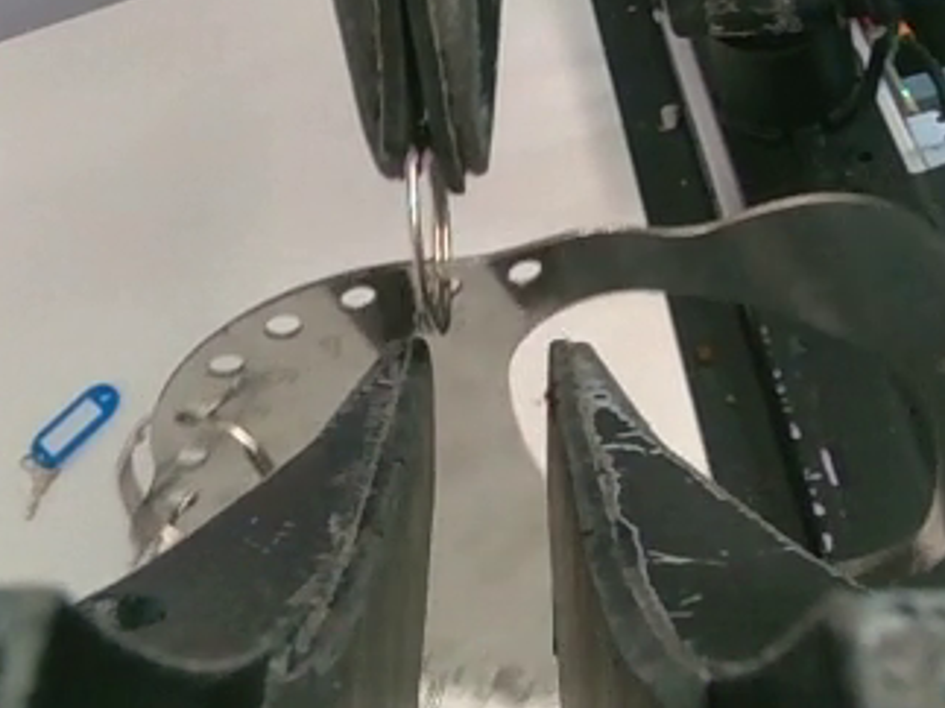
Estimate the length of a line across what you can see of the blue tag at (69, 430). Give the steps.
Physical size ≈ 4.9 cm
Opposite edges: (36, 463), (113, 387)
Size in pixels = √((113 − 36)² + (463 − 387)²) = 108 px
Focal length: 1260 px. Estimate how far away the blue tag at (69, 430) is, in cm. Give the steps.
Depth = focal length × physical size ÷ size in pixels = 1260 × 4.9 ÷ 108 = 57.2 cm
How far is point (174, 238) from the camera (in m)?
0.661
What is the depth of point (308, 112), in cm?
69.0
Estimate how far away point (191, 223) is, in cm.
66.5
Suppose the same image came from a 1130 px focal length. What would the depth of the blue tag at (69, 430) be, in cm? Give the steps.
Depth = focal length × physical size ÷ size in pixels = 1130 × 4.9 ÷ 108 = 51.3 cm
